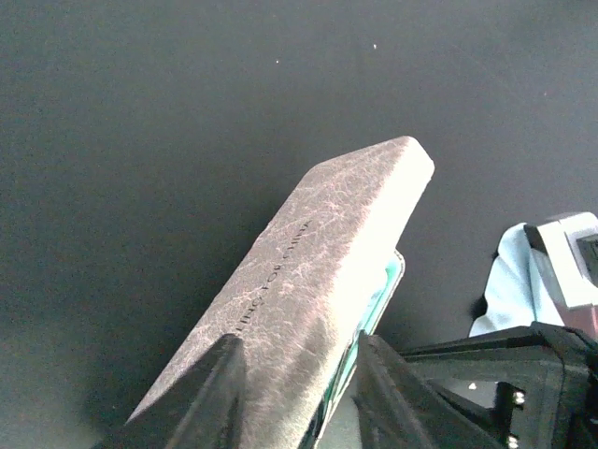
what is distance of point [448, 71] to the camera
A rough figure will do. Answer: Approx. 12 in
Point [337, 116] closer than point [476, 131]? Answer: Yep
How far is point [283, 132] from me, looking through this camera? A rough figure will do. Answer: Approx. 8 in
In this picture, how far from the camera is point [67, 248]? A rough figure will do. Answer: Approx. 6 in
